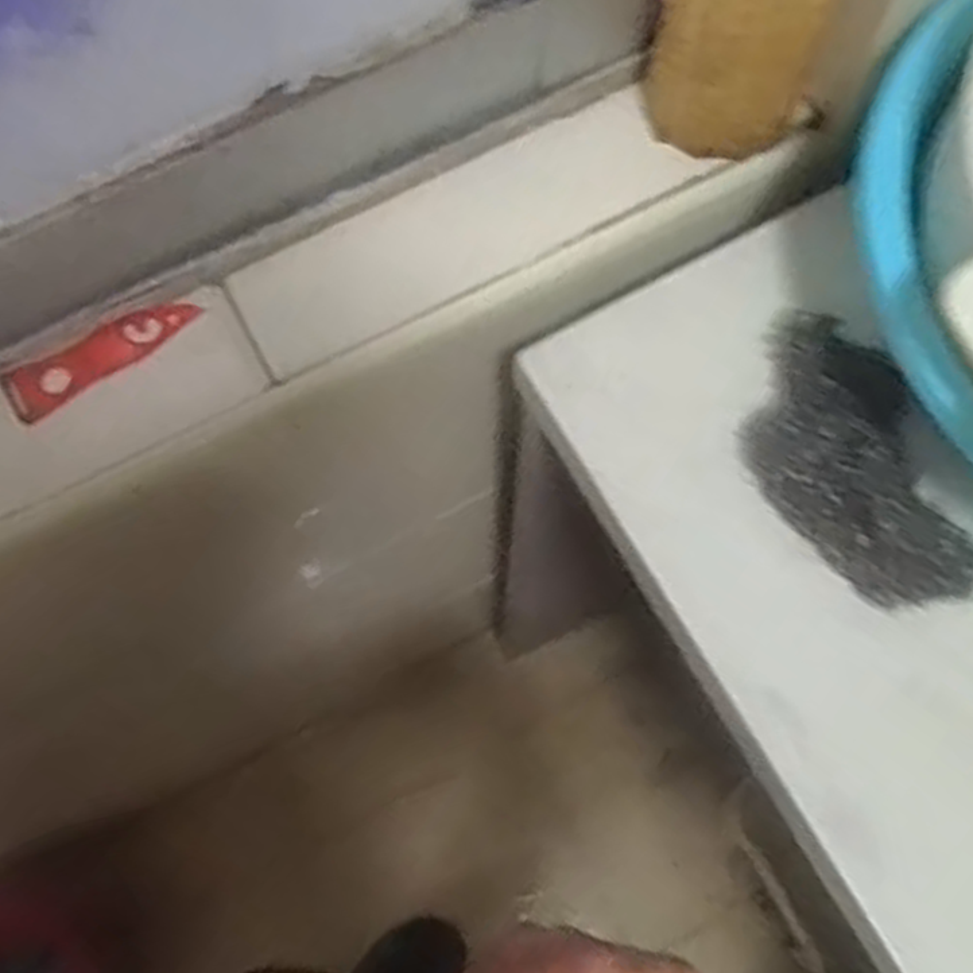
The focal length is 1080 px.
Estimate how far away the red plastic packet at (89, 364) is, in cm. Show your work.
Edges: (9, 404), (202, 307)
True size ≈ 10.9 cm
Apparent size = √((202 − 9)² + (404 − 307)²) = 216 px
Depth = focal length × true size ÷ apparent size = 1080 × 10.9 ÷ 216 = 54.5 cm
